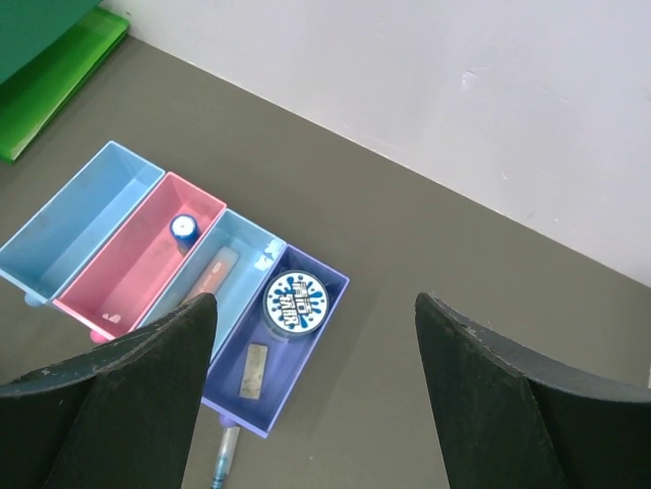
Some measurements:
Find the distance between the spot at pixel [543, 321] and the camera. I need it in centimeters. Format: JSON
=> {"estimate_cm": 49.3}
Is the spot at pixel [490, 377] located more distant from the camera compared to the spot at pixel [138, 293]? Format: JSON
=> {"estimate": false}
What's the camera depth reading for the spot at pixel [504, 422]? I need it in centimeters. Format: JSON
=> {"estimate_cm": 7.7}
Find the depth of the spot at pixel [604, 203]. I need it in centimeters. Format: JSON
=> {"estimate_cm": 44.7}
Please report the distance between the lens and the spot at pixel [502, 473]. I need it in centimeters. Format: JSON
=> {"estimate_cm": 7.8}
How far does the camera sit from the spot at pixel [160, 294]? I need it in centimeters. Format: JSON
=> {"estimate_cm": 37.1}
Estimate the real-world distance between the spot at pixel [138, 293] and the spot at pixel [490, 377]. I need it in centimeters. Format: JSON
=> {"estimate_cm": 42.6}
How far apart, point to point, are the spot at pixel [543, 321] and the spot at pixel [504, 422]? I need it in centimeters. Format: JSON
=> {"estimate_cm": 48.2}
